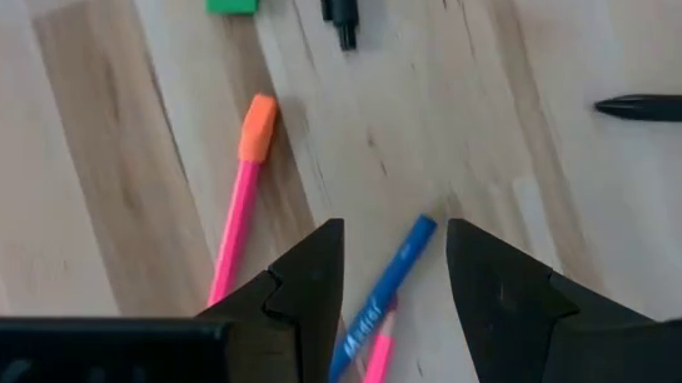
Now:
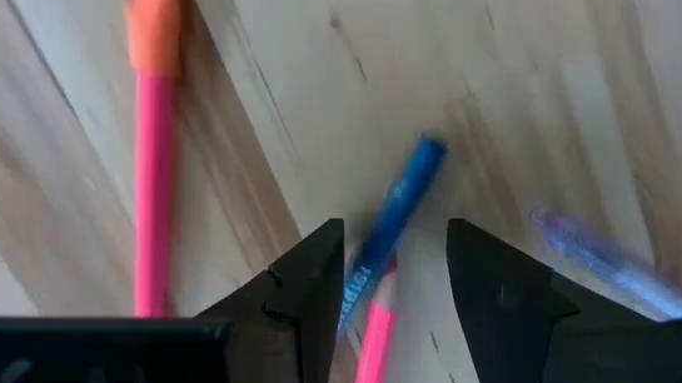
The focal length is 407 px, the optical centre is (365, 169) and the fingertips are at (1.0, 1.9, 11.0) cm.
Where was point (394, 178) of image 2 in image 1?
[401, 244]
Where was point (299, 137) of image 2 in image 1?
[339, 212]
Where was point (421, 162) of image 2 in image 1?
[419, 233]
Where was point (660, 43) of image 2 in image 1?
[574, 171]
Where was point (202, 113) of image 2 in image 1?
[274, 190]
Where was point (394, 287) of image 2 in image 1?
[394, 322]
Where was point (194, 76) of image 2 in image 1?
[274, 165]
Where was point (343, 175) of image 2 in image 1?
[366, 240]
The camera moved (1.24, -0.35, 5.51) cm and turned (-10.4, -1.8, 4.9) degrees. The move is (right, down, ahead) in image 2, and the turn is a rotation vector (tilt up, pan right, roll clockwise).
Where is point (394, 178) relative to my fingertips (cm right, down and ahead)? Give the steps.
In image 1: (401, 244)
Lens distortion: small
Without the rotation = (401, 244) rotated by (10.4, 1.8, -4.9) degrees = (416, 166)
Parallax in x = 416 − 394 = 22 px
Pixels from centre = 416 − 365 = 51 px
Depth = (focal length × move right − pixels from centre × move ahead) / parallax = (407 × 1.24 − 51 × 5.51) / 22 = (504.68 − 281.01) / 22 = 223.67 / 22 = 10.2 cm
Right of the camera = (x − centre x) × depth / focal length = (394 − 365) × 10.2 / 407 = 0.7 cm
Down from the camera = (y − centre y) × depth / focal length = (178 − 169) × 10.2 / 407 = 0.2 cm
Offset = (right, down, depth) − fingertips = (0.7, 0.2, 10.2) − (1.0, 1.9, 11.0) = (-0.3, -1.7, -0.8) cm
Would closing now pinch that exact spot? no
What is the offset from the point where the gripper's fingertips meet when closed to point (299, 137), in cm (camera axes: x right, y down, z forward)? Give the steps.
In image 1: (339, 212)
Lens distortion: small
Without the rotation = (339, 212) rotated by (10.4, 1.8, -4.9) degrees = (352, 139)
Parallax in x = 352 − 299 = 53 px
Pixels from centre = 352 − 365 = -13 px
Depth = (focal length × move right − pixels from centre × move ahead) / parallax = (407 × 1.24 − (-13) × 5.51) / 53 = (504.68 − (-71.63)) / 53 = 576.31 / 53 = 10.9 cm
Right of the camera = (x − centre x) × depth / focal length = (299 − 365) × 10.9 / 407 = -1.8 cm
Down from the camera = (y − centre y) × depth / focal length = (137 − 169) × 10.9 / 407 = -0.9 cm
Offset = (right, down, depth) − fingertips = (-1.8, -0.9, 10.9) − (1.0, 1.9, 11.0) = (-2.8, -2.8, -0.1) cm
Would closing now pinch that exact spot? no
